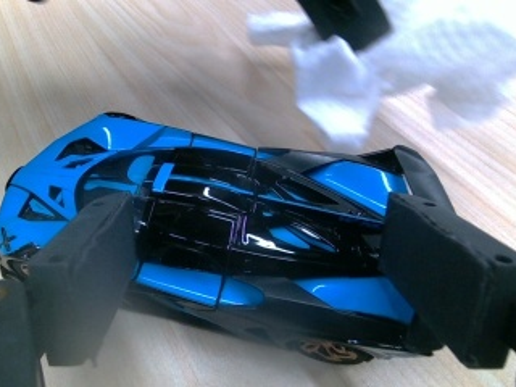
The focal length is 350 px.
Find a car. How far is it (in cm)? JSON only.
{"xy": [258, 218], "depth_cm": 10.2}
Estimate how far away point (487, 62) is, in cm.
12.1
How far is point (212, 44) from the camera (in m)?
0.22
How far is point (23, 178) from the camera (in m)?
0.13
